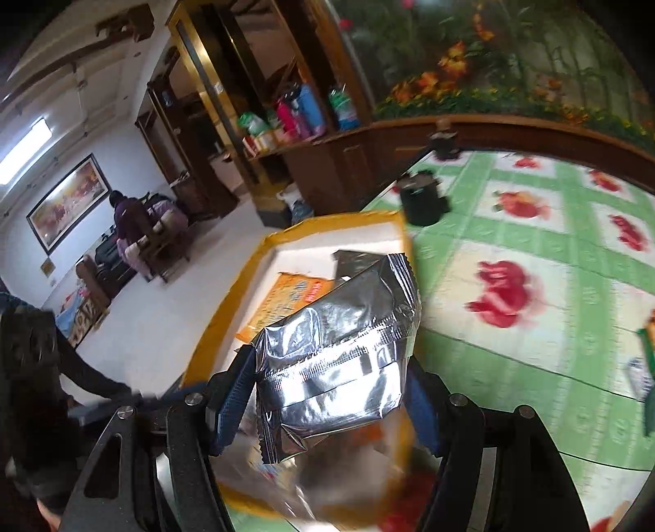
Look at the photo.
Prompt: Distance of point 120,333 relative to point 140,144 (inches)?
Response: about 138.0 in

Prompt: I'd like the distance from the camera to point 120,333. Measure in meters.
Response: about 2.150 m

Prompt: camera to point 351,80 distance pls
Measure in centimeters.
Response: about 101.8 cm

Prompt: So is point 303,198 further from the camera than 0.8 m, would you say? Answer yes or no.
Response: yes

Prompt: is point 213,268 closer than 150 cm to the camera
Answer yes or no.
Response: no

